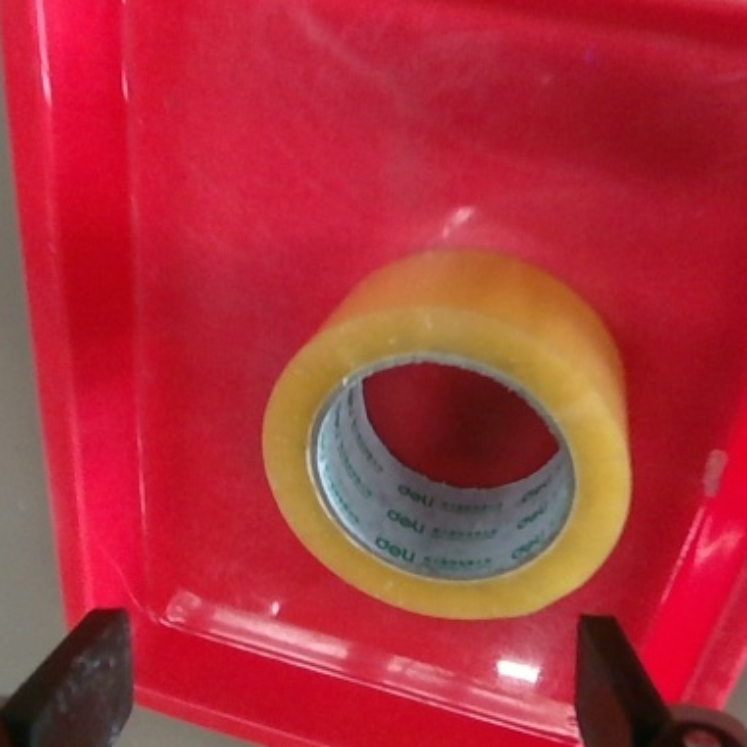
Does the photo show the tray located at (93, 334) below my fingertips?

No.

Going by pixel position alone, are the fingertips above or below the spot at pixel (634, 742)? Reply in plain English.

In the photo, the fingertips are above the spot at pixel (634, 742).

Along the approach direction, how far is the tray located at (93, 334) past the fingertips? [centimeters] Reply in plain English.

The fingertips would come level with the tray located at (93, 334) after a forward move of 11.8 cm.

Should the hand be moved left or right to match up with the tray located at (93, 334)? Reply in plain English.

From the hand's current position, the tray located at (93, 334) is to the left.

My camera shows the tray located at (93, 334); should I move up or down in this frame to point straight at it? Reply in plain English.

To line up on the tray located at (93, 334), the camera view shows the gripper should go up.

